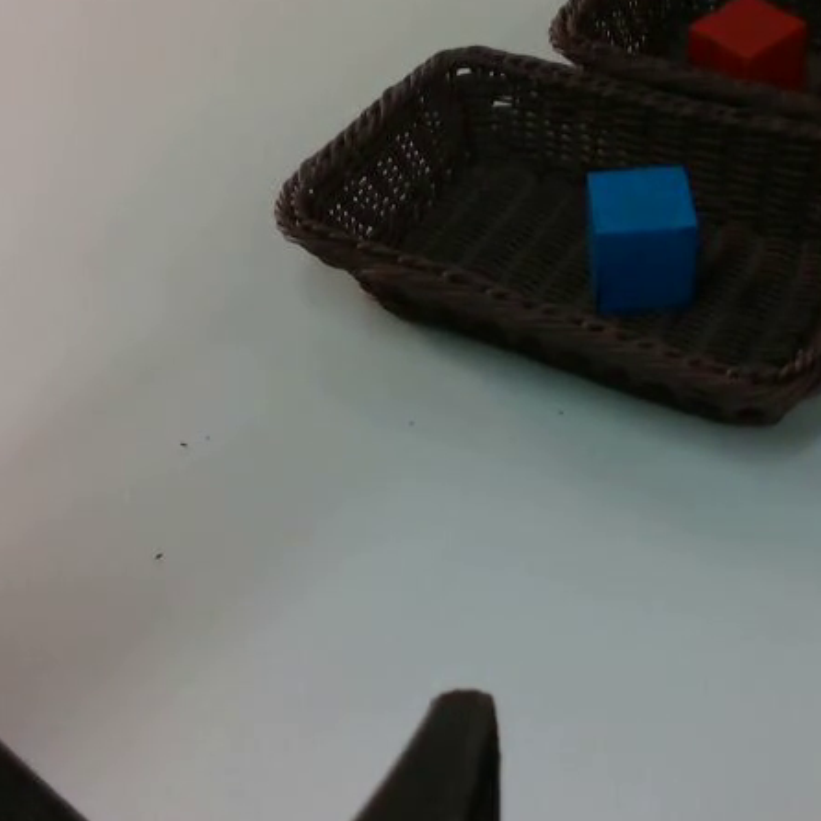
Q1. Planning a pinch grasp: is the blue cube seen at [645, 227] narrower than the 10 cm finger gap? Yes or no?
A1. Yes

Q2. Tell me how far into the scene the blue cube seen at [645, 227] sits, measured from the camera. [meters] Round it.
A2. Approx. 0.53 m

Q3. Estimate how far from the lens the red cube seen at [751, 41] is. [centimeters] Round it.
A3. Approx. 63 cm

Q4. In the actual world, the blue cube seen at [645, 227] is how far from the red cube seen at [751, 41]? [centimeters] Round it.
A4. Approx. 17 cm

